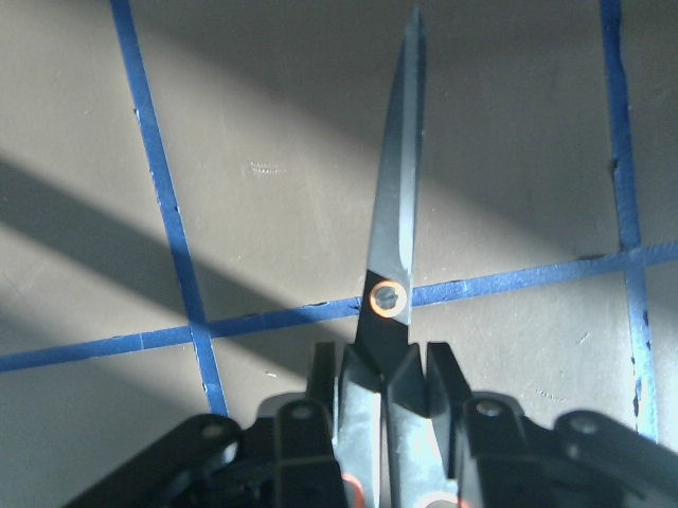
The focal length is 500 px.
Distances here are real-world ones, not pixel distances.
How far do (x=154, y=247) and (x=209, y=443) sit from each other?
193 mm

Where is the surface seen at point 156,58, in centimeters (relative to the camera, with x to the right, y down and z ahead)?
(-9.8, -10.0, 25.4)

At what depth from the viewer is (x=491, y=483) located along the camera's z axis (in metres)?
0.081

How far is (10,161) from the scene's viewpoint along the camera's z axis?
26.9 cm

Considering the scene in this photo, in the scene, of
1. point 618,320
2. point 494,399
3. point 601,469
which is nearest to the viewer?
point 601,469

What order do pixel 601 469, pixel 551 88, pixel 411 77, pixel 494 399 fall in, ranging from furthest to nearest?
pixel 551 88 > pixel 411 77 > pixel 494 399 > pixel 601 469

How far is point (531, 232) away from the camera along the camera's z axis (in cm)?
26.0

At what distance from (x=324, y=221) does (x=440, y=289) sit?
72 mm

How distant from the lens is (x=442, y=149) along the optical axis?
0.836 feet

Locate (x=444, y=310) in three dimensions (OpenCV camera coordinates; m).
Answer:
(0.053, 0.032, 0.270)

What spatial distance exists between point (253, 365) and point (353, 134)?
14.0 cm

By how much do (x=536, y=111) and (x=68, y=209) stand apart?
0.254 meters

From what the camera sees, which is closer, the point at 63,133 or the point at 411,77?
the point at 411,77

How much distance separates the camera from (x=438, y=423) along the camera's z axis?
0.448 feet

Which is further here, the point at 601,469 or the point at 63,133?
the point at 63,133

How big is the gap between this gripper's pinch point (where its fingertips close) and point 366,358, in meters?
0.021

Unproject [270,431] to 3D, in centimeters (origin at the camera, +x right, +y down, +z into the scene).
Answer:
(-1.7, 3.9, 10.7)

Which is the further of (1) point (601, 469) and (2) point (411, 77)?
(2) point (411, 77)

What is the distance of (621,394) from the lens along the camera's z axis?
0.900 feet

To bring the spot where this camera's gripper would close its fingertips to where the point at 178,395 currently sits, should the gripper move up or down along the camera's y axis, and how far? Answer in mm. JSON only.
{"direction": "down", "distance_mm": 44}

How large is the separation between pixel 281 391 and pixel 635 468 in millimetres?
217

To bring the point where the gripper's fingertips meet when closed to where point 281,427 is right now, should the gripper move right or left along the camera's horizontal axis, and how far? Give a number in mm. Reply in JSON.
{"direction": "left", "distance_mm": 26}

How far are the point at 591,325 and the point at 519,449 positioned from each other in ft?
0.652

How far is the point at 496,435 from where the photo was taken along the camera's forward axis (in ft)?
0.335

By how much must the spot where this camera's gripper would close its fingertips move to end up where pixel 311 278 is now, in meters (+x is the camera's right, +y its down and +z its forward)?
(-0.031, -0.024, 0.112)

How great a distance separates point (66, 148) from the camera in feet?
0.872

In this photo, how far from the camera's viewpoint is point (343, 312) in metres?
0.273
